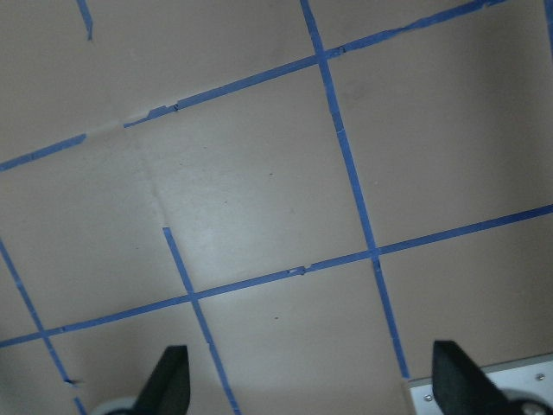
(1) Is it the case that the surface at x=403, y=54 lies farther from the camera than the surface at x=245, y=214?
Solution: no
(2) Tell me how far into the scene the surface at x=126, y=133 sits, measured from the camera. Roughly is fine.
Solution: 19 inches
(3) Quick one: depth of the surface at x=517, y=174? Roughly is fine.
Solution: 18 inches
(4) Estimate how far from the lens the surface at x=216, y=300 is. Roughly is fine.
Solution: 21 inches
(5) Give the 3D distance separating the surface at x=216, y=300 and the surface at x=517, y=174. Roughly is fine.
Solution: 16 inches
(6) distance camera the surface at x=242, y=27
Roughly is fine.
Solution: 18 inches
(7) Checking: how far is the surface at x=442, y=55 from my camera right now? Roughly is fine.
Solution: 17 inches
